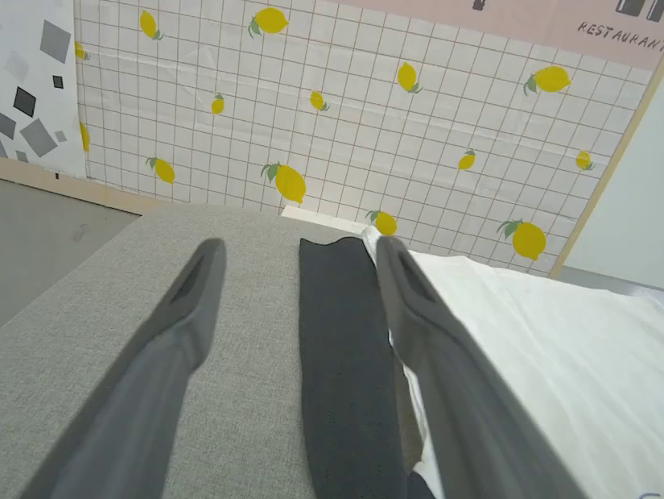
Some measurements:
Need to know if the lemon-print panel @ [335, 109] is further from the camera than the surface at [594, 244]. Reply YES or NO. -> NO
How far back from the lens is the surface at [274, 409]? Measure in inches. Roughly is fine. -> Approx. 10 in
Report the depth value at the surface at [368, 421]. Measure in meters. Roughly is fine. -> Approx. 0.26 m
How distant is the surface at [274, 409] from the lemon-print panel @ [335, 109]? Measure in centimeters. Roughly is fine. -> Approx. 77 cm
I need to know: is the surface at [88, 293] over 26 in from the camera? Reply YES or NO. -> NO
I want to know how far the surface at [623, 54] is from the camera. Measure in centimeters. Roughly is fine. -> Approx. 80 cm
